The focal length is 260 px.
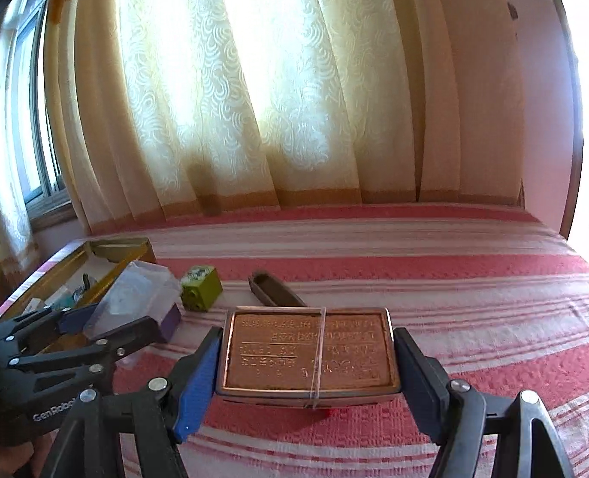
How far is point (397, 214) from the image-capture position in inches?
16.24

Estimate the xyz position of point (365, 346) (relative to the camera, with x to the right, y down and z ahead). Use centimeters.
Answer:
(2.9, 4.3, 9.8)

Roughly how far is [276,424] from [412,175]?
1.417 ft

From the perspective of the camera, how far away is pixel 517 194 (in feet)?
1.31

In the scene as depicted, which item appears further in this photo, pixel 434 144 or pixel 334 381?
pixel 434 144

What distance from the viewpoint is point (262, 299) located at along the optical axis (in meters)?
0.25

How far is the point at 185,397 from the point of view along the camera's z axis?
6.4 cm

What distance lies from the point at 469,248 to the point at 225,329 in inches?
12.76

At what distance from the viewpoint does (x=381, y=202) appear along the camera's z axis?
0.46 metres

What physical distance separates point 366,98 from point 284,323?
0.41 meters

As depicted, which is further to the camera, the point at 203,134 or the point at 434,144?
the point at 203,134

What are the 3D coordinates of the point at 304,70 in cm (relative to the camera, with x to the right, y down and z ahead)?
(1.2, -26.9, 35.6)

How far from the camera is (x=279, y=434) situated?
0.428 ft

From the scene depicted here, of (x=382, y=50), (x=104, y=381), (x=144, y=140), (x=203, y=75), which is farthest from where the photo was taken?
(x=144, y=140)

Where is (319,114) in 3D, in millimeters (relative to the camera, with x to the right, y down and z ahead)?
(38, -203, 392)

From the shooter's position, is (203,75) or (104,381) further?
(203,75)

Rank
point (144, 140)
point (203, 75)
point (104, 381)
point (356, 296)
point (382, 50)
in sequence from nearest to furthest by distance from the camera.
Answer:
point (104, 381), point (356, 296), point (382, 50), point (203, 75), point (144, 140)

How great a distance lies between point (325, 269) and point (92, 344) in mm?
242

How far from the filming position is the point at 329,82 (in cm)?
36.2

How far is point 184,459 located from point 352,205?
0.44 metres

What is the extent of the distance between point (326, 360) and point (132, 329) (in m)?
0.12

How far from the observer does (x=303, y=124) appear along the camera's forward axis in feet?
1.34

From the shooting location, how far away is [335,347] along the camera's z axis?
98 mm
